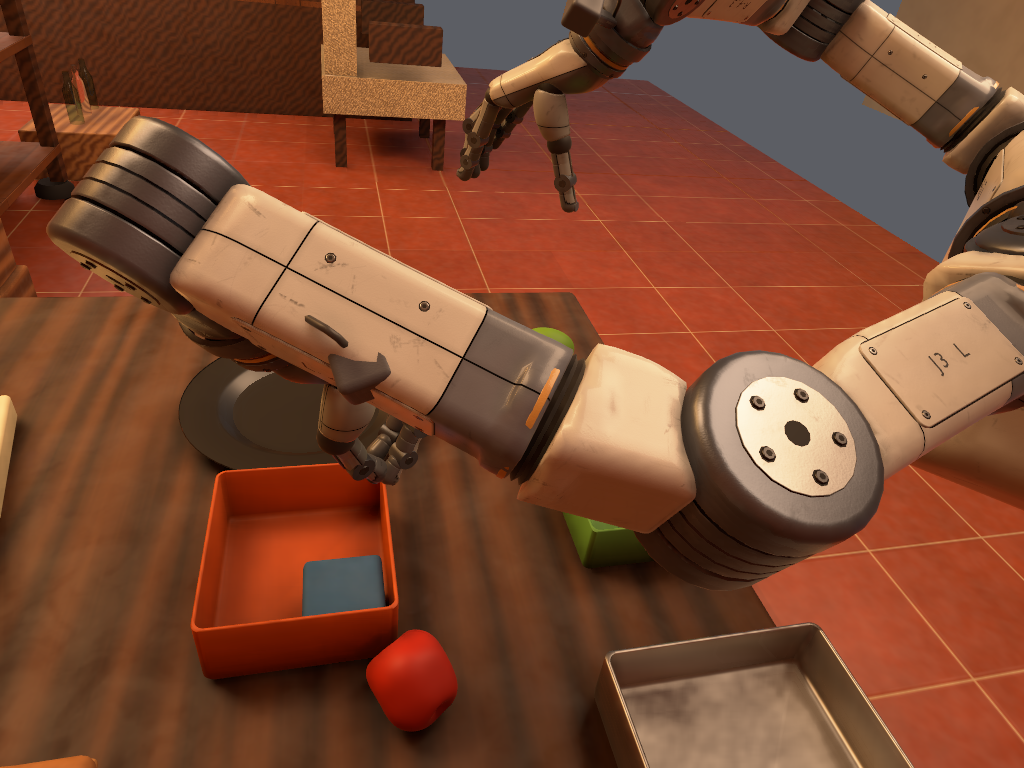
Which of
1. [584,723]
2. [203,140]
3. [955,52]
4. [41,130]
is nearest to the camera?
[584,723]

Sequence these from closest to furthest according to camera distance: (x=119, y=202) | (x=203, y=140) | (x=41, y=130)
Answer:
(x=119, y=202) < (x=41, y=130) < (x=203, y=140)

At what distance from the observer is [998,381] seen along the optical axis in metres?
0.310

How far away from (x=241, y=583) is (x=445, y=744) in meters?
0.213

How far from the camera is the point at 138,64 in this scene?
401.9cm

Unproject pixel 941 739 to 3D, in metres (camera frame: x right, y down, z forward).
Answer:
(0.854, 0.707, 1.363)

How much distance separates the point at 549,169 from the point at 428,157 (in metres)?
0.710

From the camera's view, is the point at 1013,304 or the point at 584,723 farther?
the point at 584,723

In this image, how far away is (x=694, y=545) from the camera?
268mm

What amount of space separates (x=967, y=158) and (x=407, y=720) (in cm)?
72.2

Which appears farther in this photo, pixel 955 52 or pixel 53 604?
pixel 955 52

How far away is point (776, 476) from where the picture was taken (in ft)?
0.794

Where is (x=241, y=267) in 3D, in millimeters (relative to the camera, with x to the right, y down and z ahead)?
(-99, -43, 251)

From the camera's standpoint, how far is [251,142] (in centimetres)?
385.2

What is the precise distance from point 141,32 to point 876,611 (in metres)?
4.559

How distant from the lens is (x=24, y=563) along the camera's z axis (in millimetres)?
558

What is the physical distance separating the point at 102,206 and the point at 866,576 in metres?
1.853

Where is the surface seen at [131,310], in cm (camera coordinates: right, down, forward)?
(-49.0, -9.5, 88.3)

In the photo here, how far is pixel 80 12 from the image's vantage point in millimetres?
3815

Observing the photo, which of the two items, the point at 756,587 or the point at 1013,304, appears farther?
the point at 756,587

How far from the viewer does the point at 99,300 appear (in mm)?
894

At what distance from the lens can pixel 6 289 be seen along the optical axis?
5.354 ft
